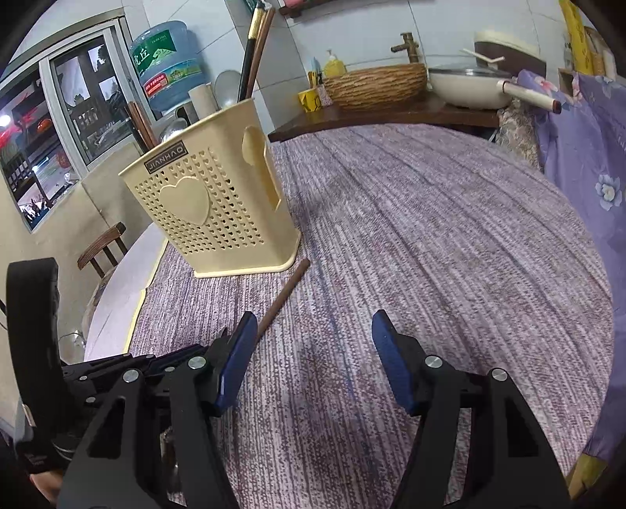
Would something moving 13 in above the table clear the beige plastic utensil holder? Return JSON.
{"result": true}
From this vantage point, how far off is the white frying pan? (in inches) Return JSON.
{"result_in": 16.2}
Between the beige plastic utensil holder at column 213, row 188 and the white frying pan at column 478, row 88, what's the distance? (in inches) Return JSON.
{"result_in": 27.1}
